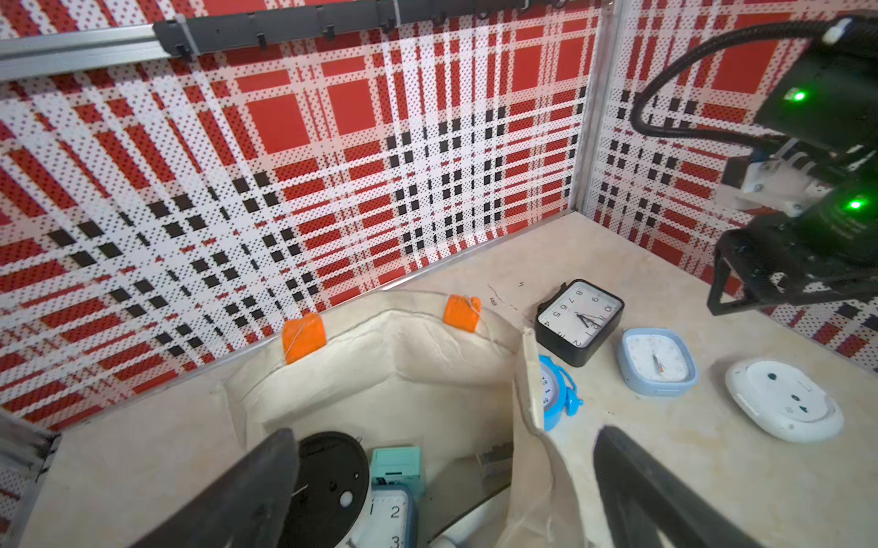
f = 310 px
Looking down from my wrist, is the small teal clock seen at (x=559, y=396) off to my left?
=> Nope
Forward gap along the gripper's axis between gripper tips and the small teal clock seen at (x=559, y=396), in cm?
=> 24.6 cm
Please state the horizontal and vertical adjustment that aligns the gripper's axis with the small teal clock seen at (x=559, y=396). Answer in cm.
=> Right 16.1 cm, down 25.2 cm
